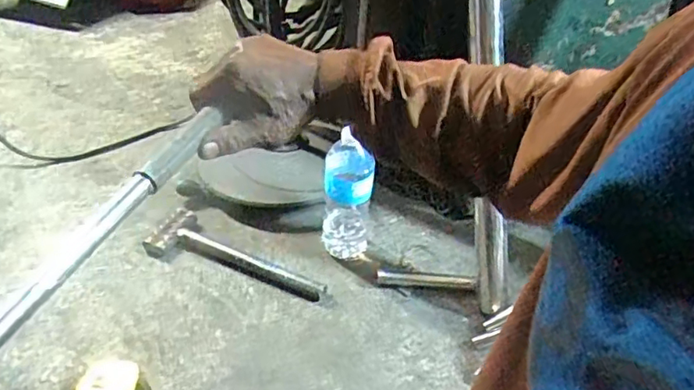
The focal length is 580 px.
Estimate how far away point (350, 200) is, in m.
0.949
